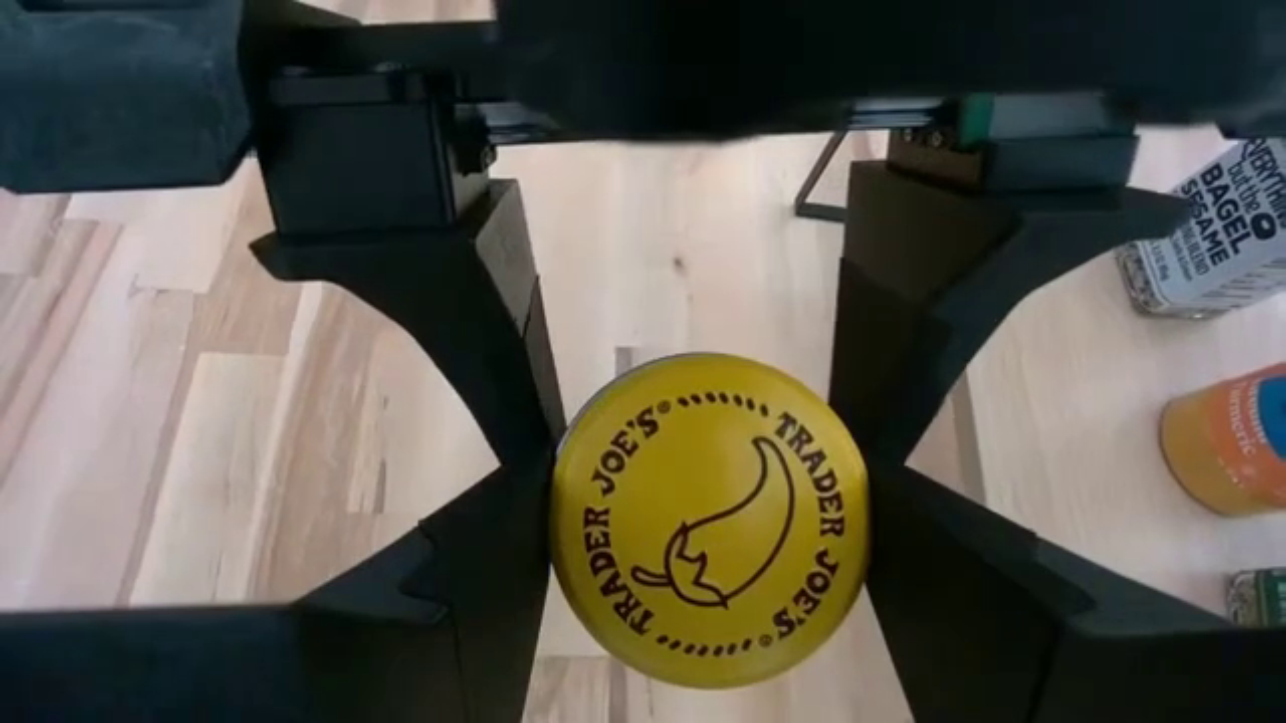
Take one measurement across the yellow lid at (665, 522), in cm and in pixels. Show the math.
True size: about 4.6 cm
Opposite edges: (551, 522), (869, 522)
Size in pixels = 869 - 551 = 318 px
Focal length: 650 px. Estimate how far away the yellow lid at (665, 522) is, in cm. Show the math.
Depth = focal length * true size / size in pixels = 650 * 4.6 / 318 = 9.4 cm
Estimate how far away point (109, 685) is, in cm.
3.6
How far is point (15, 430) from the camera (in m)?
0.318
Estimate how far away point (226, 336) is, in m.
0.351
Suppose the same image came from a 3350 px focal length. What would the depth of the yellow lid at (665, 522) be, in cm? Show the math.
Depth = focal length * true size / size in pixels = 3350 * 4.6 / 318 = 48.5 cm
